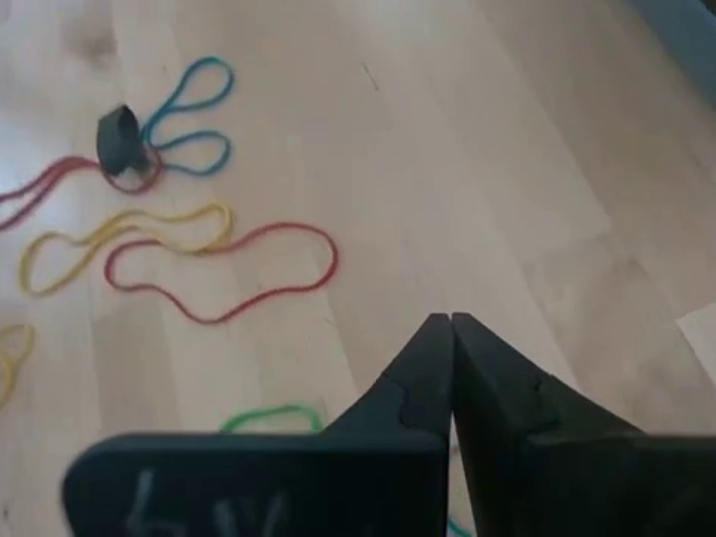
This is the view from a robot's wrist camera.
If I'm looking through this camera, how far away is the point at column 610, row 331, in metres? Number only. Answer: 0.198
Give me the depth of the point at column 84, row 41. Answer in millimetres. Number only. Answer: 386
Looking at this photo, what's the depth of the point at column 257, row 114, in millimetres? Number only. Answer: 304
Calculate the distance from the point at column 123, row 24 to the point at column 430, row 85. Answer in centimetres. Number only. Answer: 25.6
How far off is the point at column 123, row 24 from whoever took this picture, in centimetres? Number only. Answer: 37.8
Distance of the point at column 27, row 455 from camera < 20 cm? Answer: no
